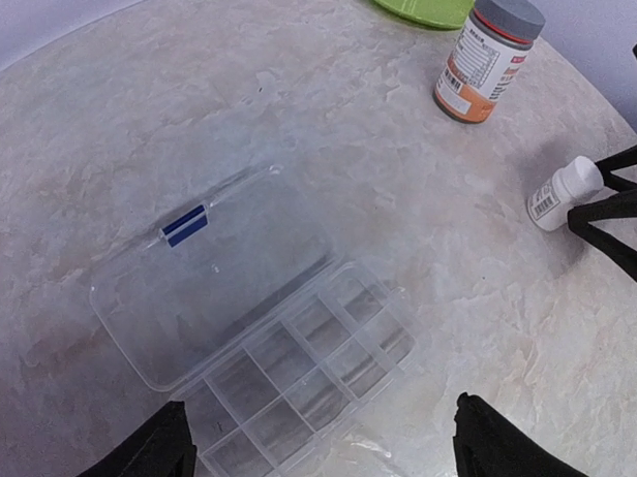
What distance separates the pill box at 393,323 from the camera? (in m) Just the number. 0.201
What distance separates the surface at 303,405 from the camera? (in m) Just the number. 0.176
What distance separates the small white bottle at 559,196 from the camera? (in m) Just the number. 0.212
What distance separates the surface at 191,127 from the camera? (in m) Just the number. 0.243
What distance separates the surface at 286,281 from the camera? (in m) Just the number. 0.205
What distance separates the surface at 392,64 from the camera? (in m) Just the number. 0.300
